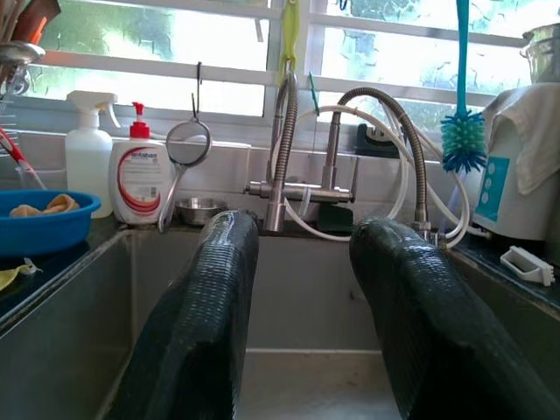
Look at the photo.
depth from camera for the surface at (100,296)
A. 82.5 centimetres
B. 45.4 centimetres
B
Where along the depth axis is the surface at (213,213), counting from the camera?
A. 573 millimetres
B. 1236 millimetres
A
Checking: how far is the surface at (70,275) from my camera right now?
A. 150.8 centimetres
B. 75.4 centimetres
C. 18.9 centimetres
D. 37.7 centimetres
D
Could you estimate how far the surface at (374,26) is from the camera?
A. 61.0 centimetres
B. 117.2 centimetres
A
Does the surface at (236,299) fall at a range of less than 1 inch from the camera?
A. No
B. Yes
A
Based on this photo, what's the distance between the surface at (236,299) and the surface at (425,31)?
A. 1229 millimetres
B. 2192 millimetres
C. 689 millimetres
C
